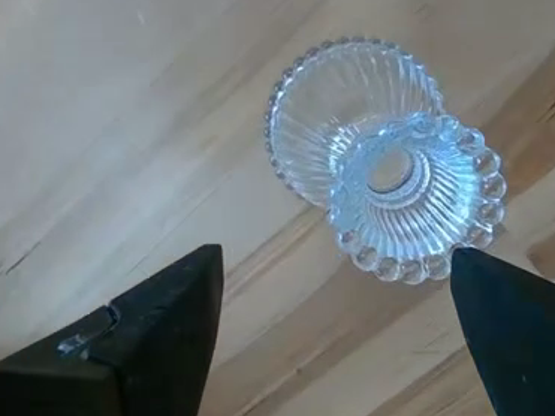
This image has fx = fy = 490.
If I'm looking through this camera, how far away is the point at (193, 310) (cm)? 8.5 cm
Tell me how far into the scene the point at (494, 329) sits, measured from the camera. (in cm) 8.7 cm
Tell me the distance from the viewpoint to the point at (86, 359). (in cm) 6.2 cm
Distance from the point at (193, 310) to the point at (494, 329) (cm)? 5.4 cm
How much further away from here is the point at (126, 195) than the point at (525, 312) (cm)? 12.1 cm
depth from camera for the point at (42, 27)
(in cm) 17.6 cm
